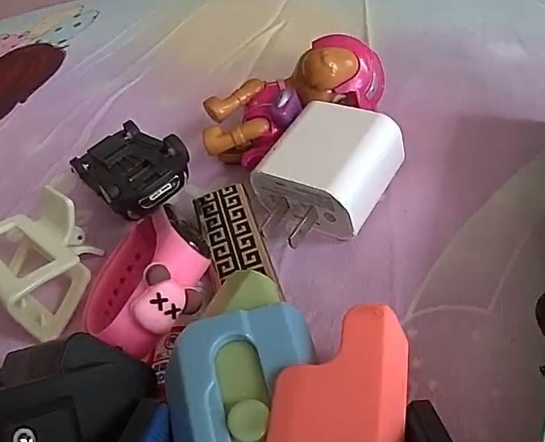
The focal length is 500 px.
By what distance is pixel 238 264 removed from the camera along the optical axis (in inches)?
6.38

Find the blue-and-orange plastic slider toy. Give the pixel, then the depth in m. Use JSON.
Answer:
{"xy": [294, 437], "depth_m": 0.100}

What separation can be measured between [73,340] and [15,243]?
0.13 meters

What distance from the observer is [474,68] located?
0.748 ft

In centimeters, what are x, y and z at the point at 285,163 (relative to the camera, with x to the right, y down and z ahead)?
(0.5, -2.0, 17.4)

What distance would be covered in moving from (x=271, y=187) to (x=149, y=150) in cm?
5.4

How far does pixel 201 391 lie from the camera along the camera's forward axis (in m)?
0.11

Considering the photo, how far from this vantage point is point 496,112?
0.20m

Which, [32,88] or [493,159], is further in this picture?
[32,88]

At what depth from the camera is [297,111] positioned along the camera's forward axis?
0.647 feet

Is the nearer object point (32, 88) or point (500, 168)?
point (500, 168)

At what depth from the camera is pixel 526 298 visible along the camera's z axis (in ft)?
0.47

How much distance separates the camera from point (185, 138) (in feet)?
0.77

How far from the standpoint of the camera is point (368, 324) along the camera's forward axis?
114mm

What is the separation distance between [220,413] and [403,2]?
278mm

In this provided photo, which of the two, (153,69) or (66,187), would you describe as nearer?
(66,187)

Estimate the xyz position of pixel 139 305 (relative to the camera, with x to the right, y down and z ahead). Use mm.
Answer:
(-37, 23, 134)

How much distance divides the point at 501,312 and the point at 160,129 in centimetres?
18.0
